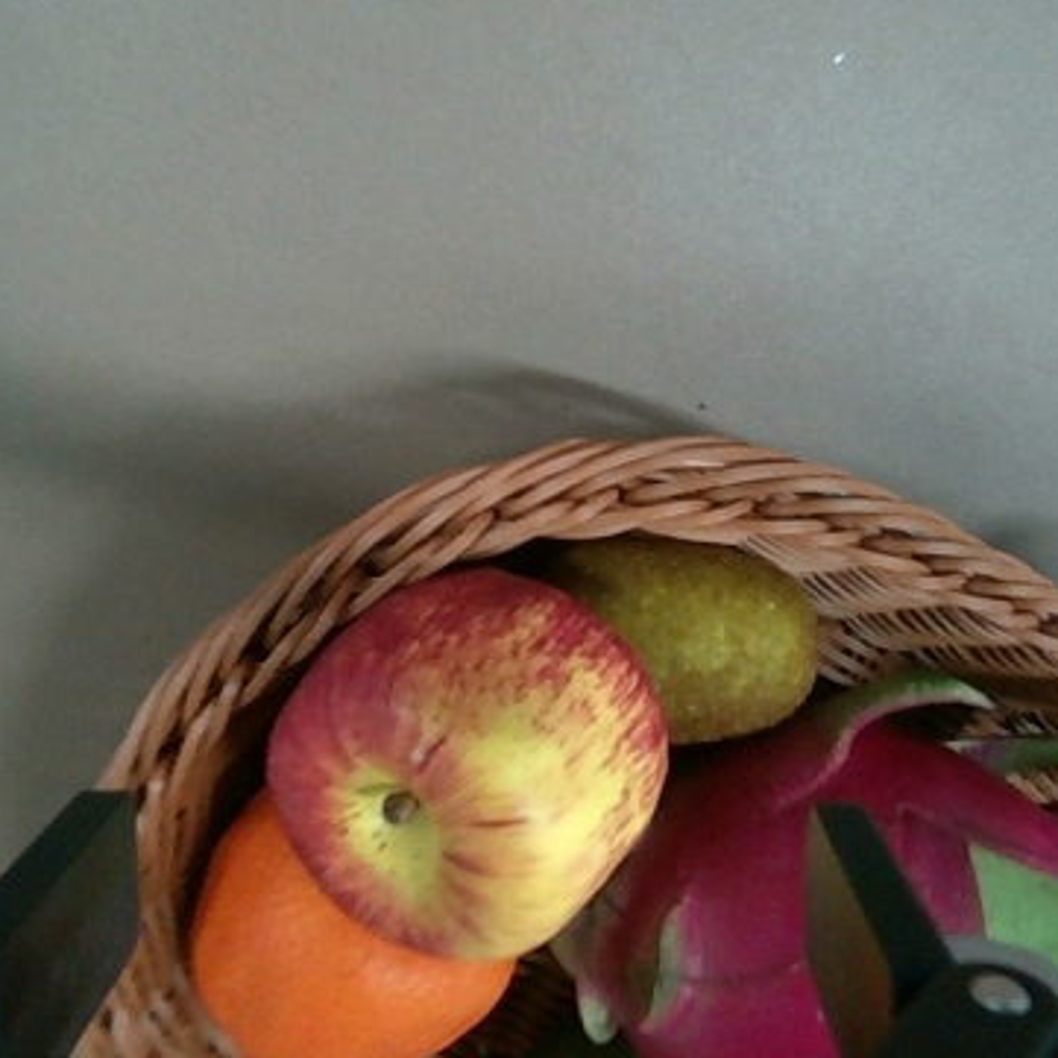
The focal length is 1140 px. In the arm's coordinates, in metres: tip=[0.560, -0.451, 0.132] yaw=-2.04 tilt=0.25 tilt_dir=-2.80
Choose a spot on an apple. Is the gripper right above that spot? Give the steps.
Apple: pixel (467, 745)
Going straight down, the gripper lands at: (454, 770)
Error right in the picture ≈ 0.003 m
Error up in the picture ≈ 0.004 m
Picture right, in the arm's axes = (cos(yaw), sin(yaw)) = (cos(-2.04), sin(-2.04)) = (-0.452, -0.892)
Picture up, in the arm's axes = (-sin(yaw), cos(yaw)) = (0.892, -0.452)
Move = error right · picture right + error up · picture up = 0.003 · (-0.452, -0.892) + 0.004 · (0.892, -0.452) = (0.002, -0.004) m
Goal = tip + move = (0.560, -0.451) + (0.002, -0.004) = (0.562, -0.455) m
Distance to move = √(0.002² + (-0.004)²) = 0.004 m
Lined up (within 0.02 m)? 0.004 < 0.02, so yes
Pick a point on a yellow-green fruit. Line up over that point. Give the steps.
Yellow-green fruit: pixel (722, 628)
Going straight down, the gripper lands at: (454, 770)
Error right in the picture ≈ 0.062 m
Error up in the picture ≈ -0.001 m
Picture right, in the arm's axes = (cos(yaw), sin(yaw)) = (cos(-2.04), sin(-2.04)) = (-0.452, -0.892)
Picture up, in the arm's axes = (-sin(yaw), cos(yaw)) = (0.892, -0.452)
Move = error right · picture right + error up · picture up = 0.062 · (-0.452, -0.892) + (-0.001) · (0.892, -0.452) = (-0.029, -0.055) m
Goal = tip + move = (0.560, -0.451) + (-0.029, -0.055) = (0.531, -0.506) m
Distance to move = √((-0.029)² + (-0.055)²) = 0.062 m
Lined up before the move (within 0.02 m)? 0.062 ≥ 0.02, so no
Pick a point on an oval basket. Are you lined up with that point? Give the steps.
Oval basket: pixel (904, 587)
Going straight down, the gripper lands at: (454, 770)
Error right in the picture ≈ 0.112 m
Error up in the picture ≈ -0.003 m
Picture right, in the arm's axes = (cos(yaw), sin(yaw)) = (cos(-2.04), sin(-2.04)) = (-0.452, -0.892)
Picture up, in the arm's axes = (-sin(yaw), cos(yaw)) = (0.892, -0.452)
Move = error right · picture right + error up · picture up = 0.112 · (-0.452, -0.892) + (-0.003) · (0.892, -0.452) = (-0.053, -0.099) m
Goal = tip + move = (0.560, -0.451) + (-0.053, -0.099) = (0.507, -0.550) m
Distance to move = √((-0.053)² + (-0.099)²) = 0.112 m
Lined up (within 0.02 m)? 0.112 ≥ 0.02, so no
